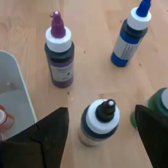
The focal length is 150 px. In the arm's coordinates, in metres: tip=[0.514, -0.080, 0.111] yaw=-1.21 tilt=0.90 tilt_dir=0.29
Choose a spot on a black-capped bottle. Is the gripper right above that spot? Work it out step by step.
Black-capped bottle: pixel (99, 122)
Spot straight below the gripper: (102, 111)
Gap right in the picture ≈ -0.001 m
Gap up in the picture ≈ -0.005 m
Picture right, in the arm's axes = (cos(yaw), sin(yaw)) = (cos(-1.21), sin(-1.21)) = (0.353, -0.936)
Picture up, in the arm's axes = (-sin(yaw), cos(yaw)) = (0.936, 0.353)
Move = gap right × picture right + gap up × picture up = -0.001 × (0.353, -0.936) + (-0.005) × (0.936, 0.353) = (-0.005, -0.001) m
New position = tip + move = (0.514, -0.080) + (-0.005, -0.001) = (0.509, -0.081) m
Length of the move = √((-0.005)² + (-0.001)²) = 0.005 m
Lined up (within 0.02 m)? 0.005 < 0.02, so yes
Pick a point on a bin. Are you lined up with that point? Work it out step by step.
Bin: pixel (3, 74)
Spot straight below the gripper: (102, 111)
Gap right in the picture ≈ -0.111 m
Gap up in the picture ≈ 0.064 m
Picture right, in the arm's axes = (cos(yaw), sin(yaw)) = (cos(-1.21), sin(-1.21)) = (0.353, -0.936)
Picture up, in the arm's axes = (-sin(yaw), cos(yaw)) = (0.936, 0.353)
Move = gap right × picture right + gap up × picture up = -0.111 × (0.353, -0.936) + 0.064 × (0.936, 0.353) = (0.021, 0.126) m
New position = tip + move = (0.514, -0.080) + (0.021, 0.126) = (0.535, 0.046) m
Length of the move = √(0.021² + 0.126²) = 0.128 m
Lined up (within 0.02 m)? 0.128 ≥ 0.02, so no
